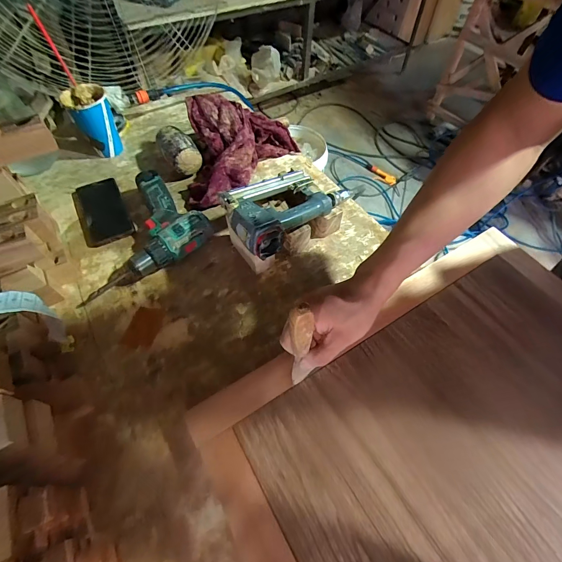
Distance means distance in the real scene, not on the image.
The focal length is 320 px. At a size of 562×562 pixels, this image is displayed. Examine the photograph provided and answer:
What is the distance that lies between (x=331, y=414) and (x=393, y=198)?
153.8 centimetres

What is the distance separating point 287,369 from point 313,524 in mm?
168

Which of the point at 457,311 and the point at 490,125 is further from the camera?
the point at 457,311

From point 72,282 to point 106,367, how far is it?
6.90 inches

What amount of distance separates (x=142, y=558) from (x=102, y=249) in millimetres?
461

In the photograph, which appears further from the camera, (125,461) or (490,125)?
(125,461)

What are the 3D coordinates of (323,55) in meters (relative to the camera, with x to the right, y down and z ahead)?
(0.264, -1.391, 1.914)

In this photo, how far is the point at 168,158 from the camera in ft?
2.129

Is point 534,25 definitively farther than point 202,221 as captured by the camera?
Yes

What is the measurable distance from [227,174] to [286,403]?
44.1cm

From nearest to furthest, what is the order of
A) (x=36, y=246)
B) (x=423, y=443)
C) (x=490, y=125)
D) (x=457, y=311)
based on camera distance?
(x=490, y=125)
(x=423, y=443)
(x=36, y=246)
(x=457, y=311)

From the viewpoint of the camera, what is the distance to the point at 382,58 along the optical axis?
2.221m

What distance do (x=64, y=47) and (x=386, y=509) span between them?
1277 mm

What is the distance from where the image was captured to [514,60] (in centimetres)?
189.1

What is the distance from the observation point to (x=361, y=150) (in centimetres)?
192.7

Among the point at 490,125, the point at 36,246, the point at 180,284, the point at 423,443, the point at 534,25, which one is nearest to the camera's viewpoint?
the point at 490,125

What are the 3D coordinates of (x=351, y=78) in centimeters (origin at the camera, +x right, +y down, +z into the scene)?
(49.3, -139.7, 214.4)

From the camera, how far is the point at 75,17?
83.1 cm

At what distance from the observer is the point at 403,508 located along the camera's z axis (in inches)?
14.09

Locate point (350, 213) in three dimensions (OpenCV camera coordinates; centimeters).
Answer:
(14.0, -13.5, 62.6)

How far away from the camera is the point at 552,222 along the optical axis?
59.00 inches

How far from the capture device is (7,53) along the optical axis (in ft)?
4.629

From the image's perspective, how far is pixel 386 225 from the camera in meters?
1.536
